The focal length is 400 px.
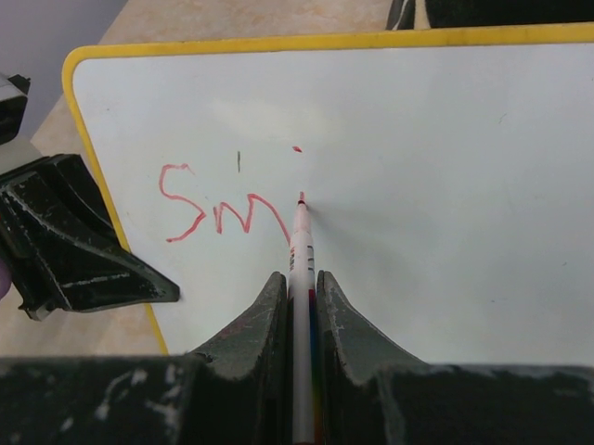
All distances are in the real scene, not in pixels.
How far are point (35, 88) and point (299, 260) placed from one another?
2.140 ft

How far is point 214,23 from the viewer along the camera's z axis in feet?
1.877

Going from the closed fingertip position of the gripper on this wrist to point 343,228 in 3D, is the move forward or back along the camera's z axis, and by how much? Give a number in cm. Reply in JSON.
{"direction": "forward", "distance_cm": 5.1}

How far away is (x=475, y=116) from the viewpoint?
0.150 m

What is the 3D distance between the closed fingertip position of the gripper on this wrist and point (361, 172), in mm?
60

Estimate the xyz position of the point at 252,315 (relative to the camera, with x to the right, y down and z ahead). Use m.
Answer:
(-0.011, 0.023, 0.101)

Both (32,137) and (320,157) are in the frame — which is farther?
(32,137)

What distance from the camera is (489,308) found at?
0.189 m

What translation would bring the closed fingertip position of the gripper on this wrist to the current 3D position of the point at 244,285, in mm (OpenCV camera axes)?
(-36, 17, 101)

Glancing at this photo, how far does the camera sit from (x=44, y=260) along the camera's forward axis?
0.879 ft

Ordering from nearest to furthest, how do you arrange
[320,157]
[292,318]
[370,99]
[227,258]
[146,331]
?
[292,318] < [370,99] < [320,157] < [227,258] < [146,331]

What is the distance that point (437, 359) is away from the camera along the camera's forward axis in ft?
0.714

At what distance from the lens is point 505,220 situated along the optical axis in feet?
0.541

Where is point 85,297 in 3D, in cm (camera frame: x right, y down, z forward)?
(-14.8, 5.3, 28.7)

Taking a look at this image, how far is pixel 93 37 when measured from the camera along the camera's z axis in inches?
26.73

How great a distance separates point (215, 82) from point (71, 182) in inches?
5.89

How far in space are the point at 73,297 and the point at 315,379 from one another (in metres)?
0.244

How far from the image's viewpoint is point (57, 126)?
586mm

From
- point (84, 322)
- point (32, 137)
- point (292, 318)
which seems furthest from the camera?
point (32, 137)

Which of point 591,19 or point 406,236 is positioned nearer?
point 406,236

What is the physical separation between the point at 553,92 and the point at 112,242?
261 millimetres

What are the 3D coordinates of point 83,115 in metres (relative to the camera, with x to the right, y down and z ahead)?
(-0.119, -0.060, 0.229)

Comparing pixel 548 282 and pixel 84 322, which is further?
pixel 84 322

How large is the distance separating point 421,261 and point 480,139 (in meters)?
0.065

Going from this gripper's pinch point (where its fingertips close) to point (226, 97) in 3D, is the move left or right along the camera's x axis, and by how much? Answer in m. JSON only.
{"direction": "left", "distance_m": 0.036}

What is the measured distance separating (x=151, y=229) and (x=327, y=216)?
0.120 meters

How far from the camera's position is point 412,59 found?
0.490 ft
